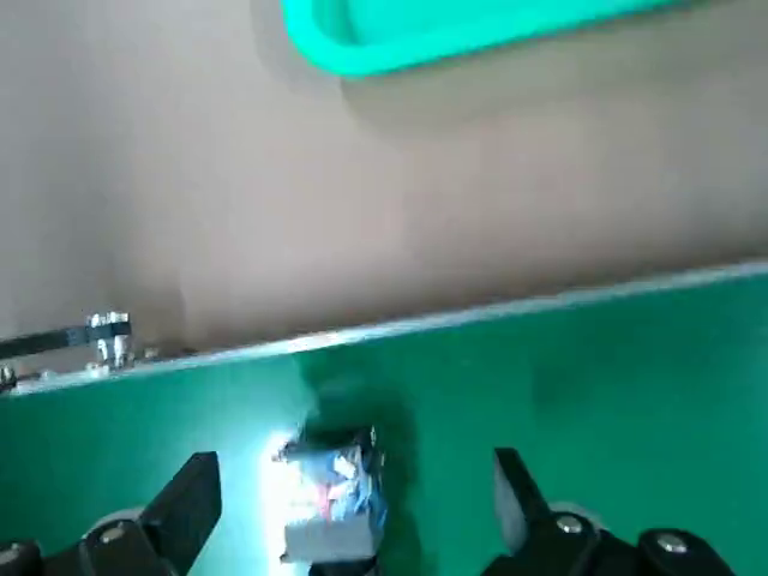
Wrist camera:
<question>distance gripper fingertips→the green tray at (351, 36)?
[A] 11.8 centimeters [B] 3.8 centimeters [C] 6.7 centimeters [D] 21.0 centimeters</question>
<answer>D</answer>
